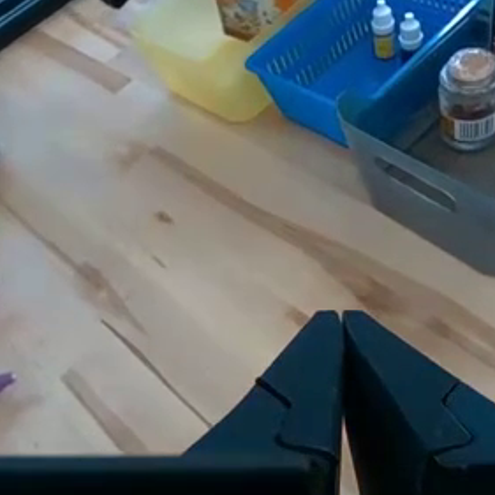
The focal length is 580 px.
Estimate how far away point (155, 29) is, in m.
0.491
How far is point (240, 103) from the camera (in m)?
0.451
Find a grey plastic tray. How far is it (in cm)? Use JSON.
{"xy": [488, 201], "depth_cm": 27.9}
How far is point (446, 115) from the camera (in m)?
0.381
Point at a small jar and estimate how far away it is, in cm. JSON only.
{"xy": [472, 71], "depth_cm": 35.8}
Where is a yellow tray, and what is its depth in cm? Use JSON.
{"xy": [206, 71], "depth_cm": 42.4}
